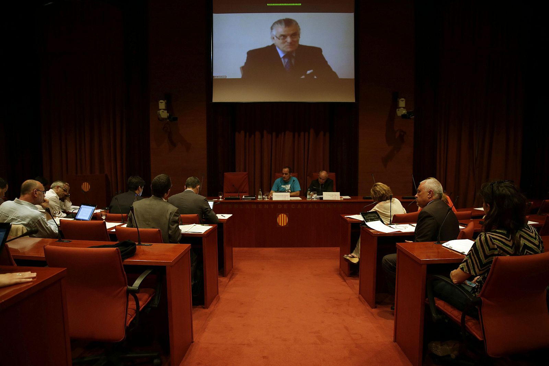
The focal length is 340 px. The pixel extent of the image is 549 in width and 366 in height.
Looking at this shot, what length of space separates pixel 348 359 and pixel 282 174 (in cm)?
438

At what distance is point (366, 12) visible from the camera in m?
6.33

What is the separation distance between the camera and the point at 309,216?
4984mm

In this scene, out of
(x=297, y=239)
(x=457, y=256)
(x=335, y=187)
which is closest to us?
(x=457, y=256)

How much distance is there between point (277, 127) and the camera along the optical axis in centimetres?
717

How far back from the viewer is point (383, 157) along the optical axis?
6527 millimetres

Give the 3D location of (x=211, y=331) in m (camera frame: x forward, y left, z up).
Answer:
(2.54, 0.48, -1.12)

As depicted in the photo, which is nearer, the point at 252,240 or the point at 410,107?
the point at 252,240

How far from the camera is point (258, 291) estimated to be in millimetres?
3371

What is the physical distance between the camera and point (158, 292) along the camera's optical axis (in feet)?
6.67

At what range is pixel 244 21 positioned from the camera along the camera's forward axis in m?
6.33

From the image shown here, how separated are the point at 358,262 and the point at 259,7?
16.7 ft

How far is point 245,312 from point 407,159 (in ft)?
16.0

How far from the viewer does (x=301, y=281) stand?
12.0 feet

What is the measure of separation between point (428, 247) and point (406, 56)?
5.26m

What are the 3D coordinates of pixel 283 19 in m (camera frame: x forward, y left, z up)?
(6.35, -0.17, 3.09)

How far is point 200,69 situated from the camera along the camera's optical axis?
6.39m

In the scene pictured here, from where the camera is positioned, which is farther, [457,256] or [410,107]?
[410,107]

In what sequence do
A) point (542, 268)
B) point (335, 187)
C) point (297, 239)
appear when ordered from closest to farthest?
1. point (542, 268)
2. point (297, 239)
3. point (335, 187)

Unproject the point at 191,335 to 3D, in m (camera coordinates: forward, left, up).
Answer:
(2.34, 0.57, -1.06)

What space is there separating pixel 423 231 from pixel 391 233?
38cm

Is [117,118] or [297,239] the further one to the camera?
[117,118]

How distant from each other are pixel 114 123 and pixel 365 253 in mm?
5929
